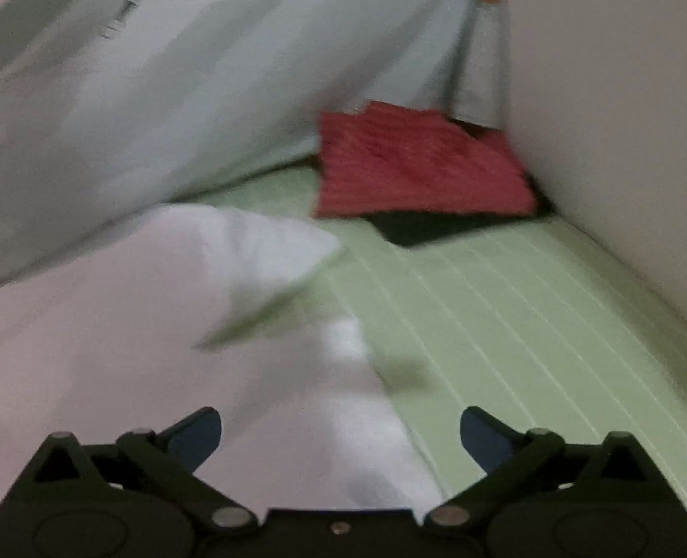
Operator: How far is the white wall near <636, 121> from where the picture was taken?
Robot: 24.4 centimetres
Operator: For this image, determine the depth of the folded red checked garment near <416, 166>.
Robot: 36.4 centimetres
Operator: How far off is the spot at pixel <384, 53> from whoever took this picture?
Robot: 39.0 centimetres
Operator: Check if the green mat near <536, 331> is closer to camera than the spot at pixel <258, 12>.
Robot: Yep
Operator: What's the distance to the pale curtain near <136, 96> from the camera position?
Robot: 31.6 centimetres
